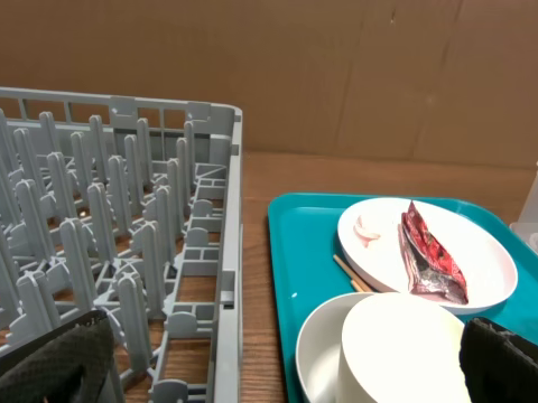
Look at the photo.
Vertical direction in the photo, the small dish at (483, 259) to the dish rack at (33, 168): up.
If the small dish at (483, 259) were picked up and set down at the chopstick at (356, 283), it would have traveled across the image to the left.
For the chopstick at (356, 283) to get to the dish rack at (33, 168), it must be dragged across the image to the left.
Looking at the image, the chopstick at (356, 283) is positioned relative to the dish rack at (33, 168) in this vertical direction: down.
